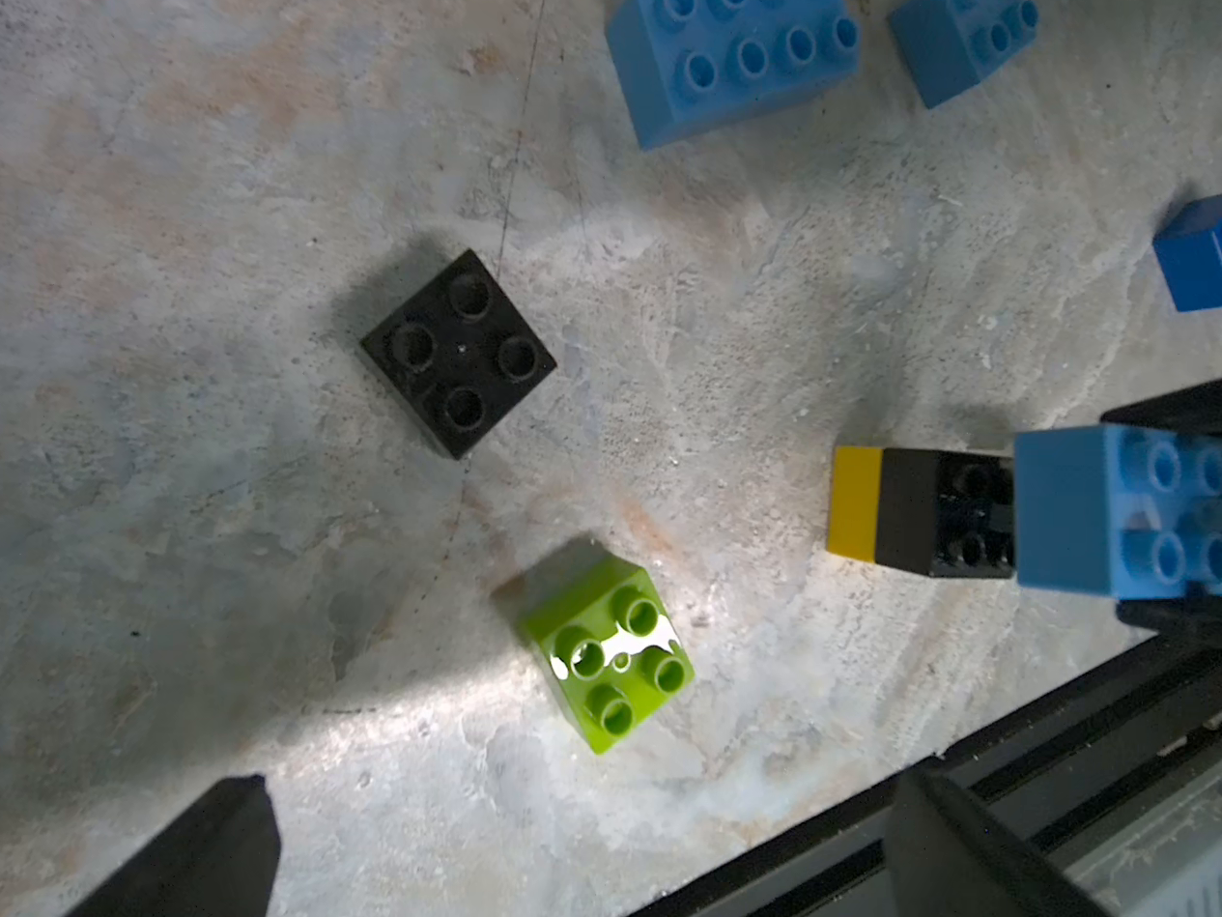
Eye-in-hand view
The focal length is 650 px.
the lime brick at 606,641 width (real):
0.030 m
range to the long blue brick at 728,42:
0.167 m
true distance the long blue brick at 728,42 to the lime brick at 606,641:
0.145 m
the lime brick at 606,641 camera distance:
0.155 m
